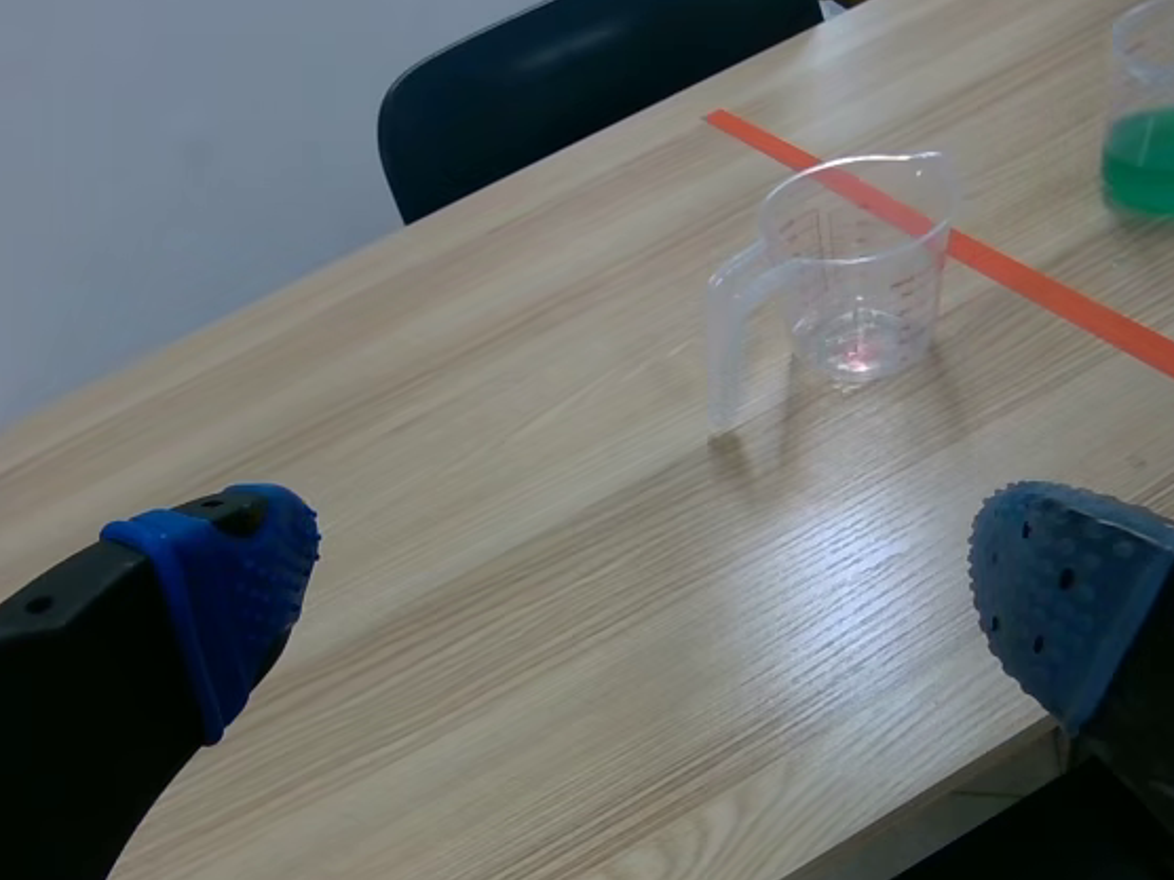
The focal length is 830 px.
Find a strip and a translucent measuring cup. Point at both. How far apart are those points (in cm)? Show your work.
Strip: at (1147, 345), depth ≈ 39.1 cm
Translucent measuring cup: at (856, 228), depth ≈ 43.1 cm
Offset in the image plane ≈ 14.3 cm
Depth offset = 43.1 - 39.1 = 4.0 cm
Total distance = sqrt(offset in the image plane^2 + depth offset^2) = sqrt(14.3^2 + 4.0^2) = 14.8 cm
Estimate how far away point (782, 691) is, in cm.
32.6
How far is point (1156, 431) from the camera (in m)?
0.357
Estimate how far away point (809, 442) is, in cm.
41.1
